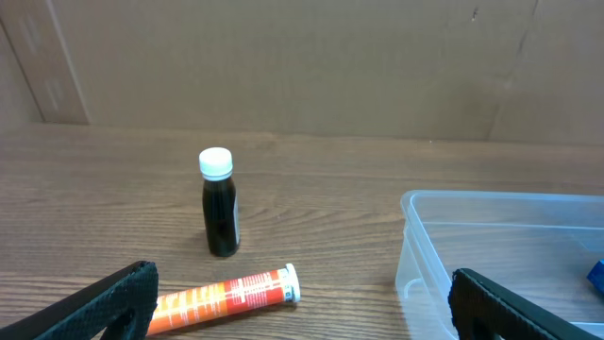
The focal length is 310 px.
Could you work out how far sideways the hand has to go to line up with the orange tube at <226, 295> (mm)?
63 mm left.
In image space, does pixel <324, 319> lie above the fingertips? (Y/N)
N.
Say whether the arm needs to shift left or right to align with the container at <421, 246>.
Right.
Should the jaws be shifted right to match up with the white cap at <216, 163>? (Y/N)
N.
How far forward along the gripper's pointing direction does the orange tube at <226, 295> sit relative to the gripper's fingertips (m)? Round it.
0.11 m.
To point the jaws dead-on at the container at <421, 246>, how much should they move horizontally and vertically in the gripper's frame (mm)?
82 mm right, 67 mm down.
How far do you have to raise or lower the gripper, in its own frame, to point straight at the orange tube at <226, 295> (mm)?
132 mm down.
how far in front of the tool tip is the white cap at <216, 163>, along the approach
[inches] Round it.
7 in.
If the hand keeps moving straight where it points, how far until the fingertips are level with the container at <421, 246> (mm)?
96 mm.
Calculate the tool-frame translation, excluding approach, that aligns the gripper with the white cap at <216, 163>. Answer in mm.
79 mm left, 45 mm down.
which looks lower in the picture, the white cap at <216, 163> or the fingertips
The fingertips.
